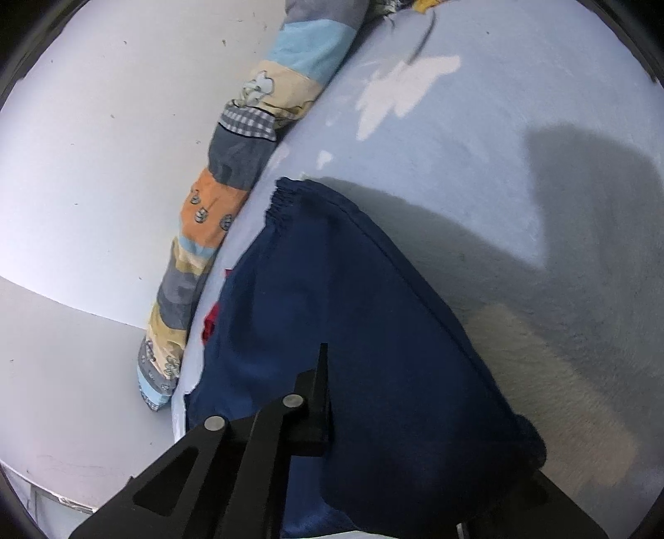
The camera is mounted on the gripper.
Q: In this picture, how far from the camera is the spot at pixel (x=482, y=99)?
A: 0.107 metres
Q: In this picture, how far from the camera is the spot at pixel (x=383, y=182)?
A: 0.164 metres
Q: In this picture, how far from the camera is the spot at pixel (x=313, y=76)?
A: 0.343 metres
